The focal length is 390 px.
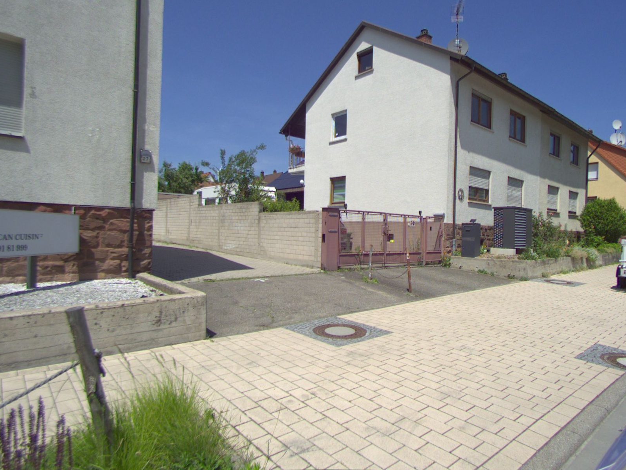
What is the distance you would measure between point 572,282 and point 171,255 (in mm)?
12553

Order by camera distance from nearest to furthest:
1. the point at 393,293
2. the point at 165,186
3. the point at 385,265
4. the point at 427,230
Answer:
the point at 393,293 < the point at 385,265 < the point at 427,230 < the point at 165,186

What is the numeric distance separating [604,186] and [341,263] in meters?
31.7

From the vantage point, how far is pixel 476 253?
42.3 feet

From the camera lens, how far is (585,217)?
21.6 m

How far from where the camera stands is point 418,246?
14.4 m

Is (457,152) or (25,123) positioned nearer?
(25,123)

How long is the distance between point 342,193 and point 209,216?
6126 millimetres

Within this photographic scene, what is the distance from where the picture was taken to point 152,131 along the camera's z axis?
23.9 ft

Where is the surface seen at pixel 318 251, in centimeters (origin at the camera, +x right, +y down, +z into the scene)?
(15, 43, 1062)

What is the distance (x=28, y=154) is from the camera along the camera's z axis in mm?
6189

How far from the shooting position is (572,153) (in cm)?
2143

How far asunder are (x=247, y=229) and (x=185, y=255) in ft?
7.35

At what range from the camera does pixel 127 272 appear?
7.15 metres

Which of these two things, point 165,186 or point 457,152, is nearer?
point 457,152

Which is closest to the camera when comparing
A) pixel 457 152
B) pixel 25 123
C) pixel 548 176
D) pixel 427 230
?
pixel 25 123

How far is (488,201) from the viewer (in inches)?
616

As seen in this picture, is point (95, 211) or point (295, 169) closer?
point (95, 211)

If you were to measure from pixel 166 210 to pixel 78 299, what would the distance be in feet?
52.9

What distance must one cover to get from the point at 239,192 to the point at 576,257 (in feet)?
44.7

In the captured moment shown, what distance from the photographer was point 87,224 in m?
6.73

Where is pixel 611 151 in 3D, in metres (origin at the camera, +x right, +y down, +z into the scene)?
(25.27, -6.76, 31.71)

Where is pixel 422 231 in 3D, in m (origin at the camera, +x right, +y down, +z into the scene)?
(3.70, -0.11, 12.90)
